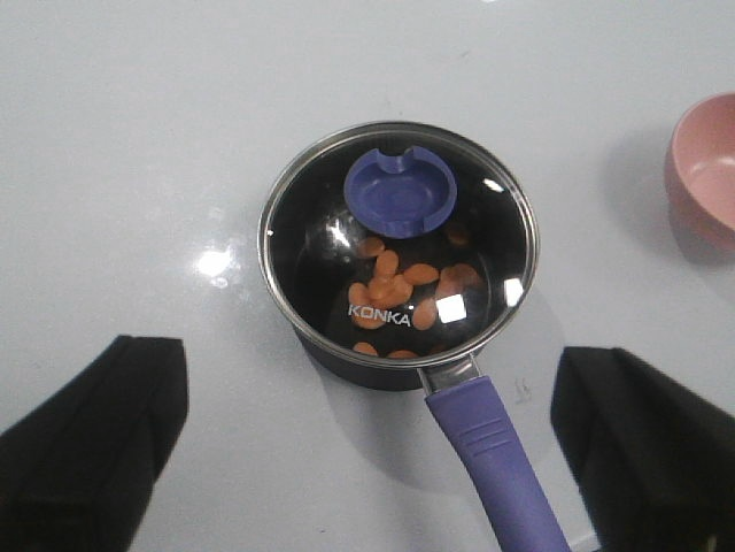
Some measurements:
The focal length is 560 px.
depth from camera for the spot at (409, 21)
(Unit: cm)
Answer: 55
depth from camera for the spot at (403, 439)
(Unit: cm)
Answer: 38
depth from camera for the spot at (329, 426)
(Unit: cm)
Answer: 38
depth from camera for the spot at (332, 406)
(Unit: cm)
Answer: 39
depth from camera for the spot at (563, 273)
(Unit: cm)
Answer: 43
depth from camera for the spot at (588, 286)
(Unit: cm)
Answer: 42
